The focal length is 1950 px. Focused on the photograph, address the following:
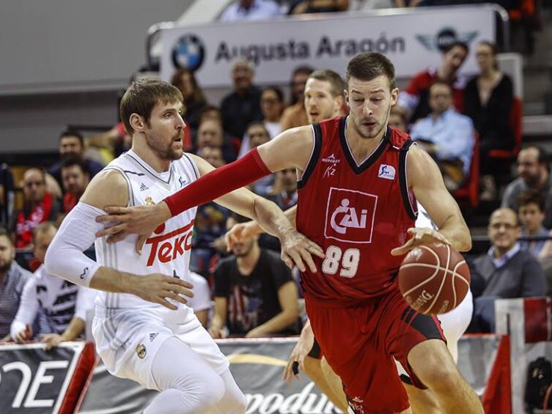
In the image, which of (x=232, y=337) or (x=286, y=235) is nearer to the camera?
(x=286, y=235)

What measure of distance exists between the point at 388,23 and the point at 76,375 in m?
9.04

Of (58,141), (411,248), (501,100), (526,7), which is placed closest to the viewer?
(411,248)

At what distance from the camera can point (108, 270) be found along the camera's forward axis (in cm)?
1006

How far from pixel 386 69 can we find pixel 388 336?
4.56 ft

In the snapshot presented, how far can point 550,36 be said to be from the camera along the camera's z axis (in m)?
26.1

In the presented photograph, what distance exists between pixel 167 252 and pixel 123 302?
1.37 ft

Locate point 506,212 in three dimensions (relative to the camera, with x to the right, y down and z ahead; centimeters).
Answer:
(193, 5, 1641)

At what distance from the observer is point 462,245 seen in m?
9.57

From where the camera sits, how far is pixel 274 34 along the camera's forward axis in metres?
23.5

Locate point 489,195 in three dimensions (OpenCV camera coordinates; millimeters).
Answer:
(2310, -127, 21141)

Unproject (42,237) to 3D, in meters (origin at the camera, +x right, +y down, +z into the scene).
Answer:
(-2.02, 0.27, 16.86)

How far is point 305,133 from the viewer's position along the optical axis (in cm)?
1041

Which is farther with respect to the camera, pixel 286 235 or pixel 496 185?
pixel 496 185

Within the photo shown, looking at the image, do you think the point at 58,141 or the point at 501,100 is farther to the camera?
the point at 58,141

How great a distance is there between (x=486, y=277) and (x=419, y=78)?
233 inches

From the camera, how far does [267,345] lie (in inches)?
583

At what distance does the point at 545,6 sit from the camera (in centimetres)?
2738

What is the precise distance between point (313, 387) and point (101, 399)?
1.58 m

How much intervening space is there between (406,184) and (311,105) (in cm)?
288

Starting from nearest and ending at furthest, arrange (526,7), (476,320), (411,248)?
(411,248), (476,320), (526,7)

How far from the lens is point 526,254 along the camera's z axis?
1589cm

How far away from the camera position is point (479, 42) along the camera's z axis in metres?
21.8
